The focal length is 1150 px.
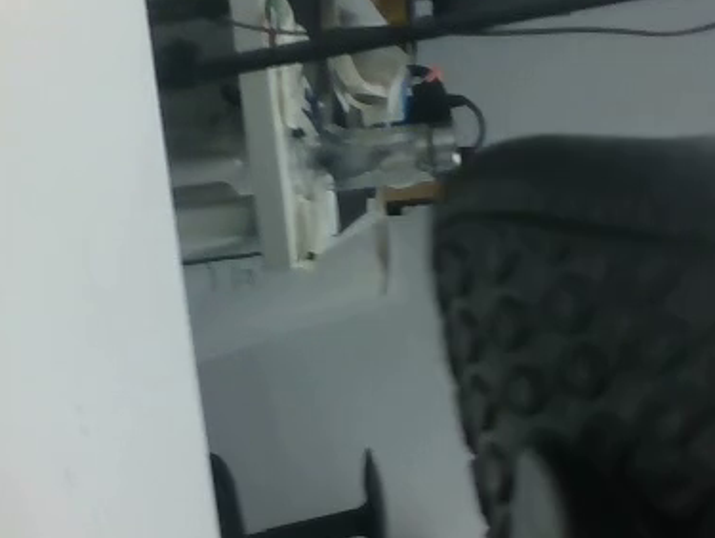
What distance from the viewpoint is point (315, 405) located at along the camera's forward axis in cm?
286.4

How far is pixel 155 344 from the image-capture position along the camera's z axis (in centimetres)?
69.4

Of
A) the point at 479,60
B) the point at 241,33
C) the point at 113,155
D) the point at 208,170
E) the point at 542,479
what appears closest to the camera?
the point at 542,479

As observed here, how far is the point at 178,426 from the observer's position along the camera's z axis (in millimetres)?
725

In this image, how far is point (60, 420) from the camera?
53.5cm

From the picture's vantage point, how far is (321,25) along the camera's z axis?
151.1cm

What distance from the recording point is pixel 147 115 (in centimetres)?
73.3

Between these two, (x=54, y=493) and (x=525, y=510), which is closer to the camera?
(x=525, y=510)

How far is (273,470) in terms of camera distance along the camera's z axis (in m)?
2.87

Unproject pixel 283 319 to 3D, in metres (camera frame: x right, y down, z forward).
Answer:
(-0.188, 0.128, 2.924)

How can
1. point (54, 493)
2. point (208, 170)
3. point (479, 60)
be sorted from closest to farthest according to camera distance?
point (54, 493) → point (208, 170) → point (479, 60)

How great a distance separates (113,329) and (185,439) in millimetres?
139

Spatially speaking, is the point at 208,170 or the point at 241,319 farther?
the point at 241,319

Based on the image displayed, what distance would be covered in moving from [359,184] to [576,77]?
1.01 meters

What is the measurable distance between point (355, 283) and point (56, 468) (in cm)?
239.5

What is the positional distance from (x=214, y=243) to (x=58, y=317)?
5.430 feet

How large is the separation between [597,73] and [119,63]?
74.58 inches

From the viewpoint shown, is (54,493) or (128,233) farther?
(128,233)

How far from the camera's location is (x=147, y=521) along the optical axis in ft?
2.12

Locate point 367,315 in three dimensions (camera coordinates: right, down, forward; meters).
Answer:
(0.024, 0.116, 2.876)

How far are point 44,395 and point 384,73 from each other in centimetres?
125.7

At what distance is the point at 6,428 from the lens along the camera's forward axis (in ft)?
1.56

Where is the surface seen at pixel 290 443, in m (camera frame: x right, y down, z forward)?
(-0.165, 0.436, 2.865)
